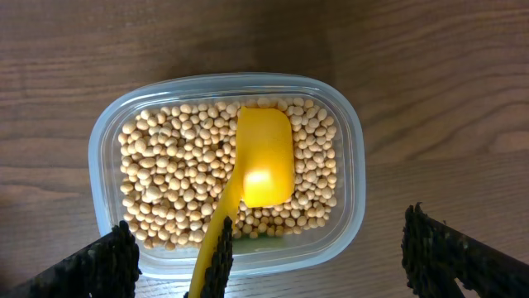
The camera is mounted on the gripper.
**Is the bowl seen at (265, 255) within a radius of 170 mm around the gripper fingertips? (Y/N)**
Y

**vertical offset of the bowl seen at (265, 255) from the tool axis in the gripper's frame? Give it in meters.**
down: 0.060

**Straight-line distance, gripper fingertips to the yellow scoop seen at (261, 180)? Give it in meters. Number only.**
0.061

